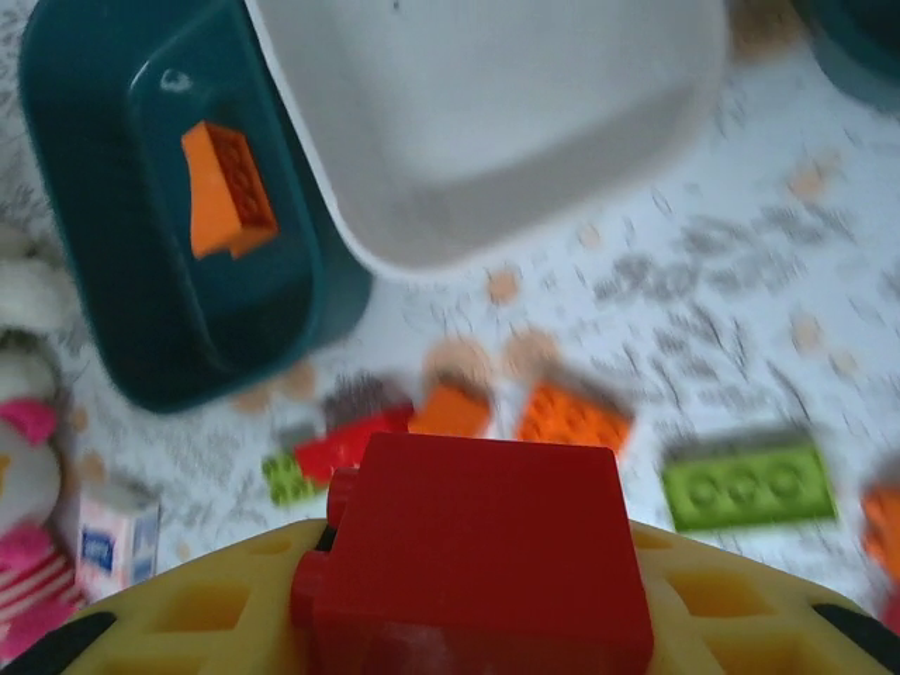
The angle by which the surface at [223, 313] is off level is 0°.
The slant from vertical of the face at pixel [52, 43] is 19°.
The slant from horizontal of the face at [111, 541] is 3°.
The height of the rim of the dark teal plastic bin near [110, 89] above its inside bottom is 63 mm.
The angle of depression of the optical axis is 66°.
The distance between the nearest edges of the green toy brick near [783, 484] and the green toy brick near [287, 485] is 184 mm.
